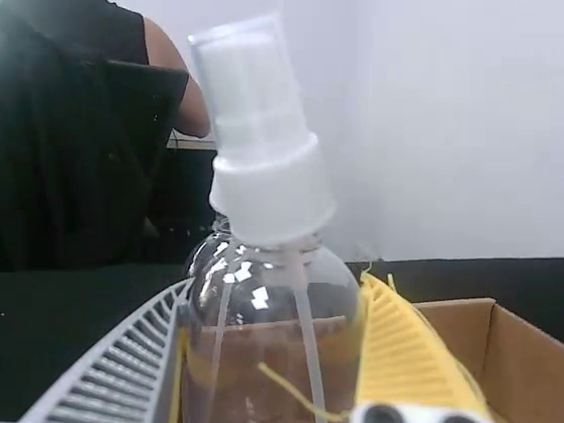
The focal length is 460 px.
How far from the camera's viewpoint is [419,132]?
1.191 metres

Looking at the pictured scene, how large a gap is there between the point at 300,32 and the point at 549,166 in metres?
0.963

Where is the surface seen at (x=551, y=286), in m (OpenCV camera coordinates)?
(0.243, 0.067, 0.427)

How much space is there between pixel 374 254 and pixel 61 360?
4.075ft

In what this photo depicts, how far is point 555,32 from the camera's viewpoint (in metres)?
0.804

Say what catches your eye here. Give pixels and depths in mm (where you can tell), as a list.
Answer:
- spray bottle [266, 362]: 103 mm
- cardboard box [533, 362]

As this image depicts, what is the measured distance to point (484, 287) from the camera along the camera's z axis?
41.1 cm

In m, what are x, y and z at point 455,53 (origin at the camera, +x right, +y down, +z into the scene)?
(0.392, -0.360, 1.056)

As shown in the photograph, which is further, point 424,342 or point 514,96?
point 514,96

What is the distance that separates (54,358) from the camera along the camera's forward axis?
25.2 centimetres

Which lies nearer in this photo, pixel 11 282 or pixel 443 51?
pixel 11 282

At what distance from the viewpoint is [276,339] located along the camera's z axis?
103 mm

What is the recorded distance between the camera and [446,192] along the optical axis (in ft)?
3.590

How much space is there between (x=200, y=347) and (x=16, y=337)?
217 millimetres

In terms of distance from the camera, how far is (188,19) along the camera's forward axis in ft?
5.183

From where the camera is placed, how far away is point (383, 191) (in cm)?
136.9

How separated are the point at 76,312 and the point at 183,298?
22.6cm

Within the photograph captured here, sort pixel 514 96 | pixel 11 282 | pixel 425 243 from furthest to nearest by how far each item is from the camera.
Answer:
pixel 425 243 > pixel 514 96 > pixel 11 282
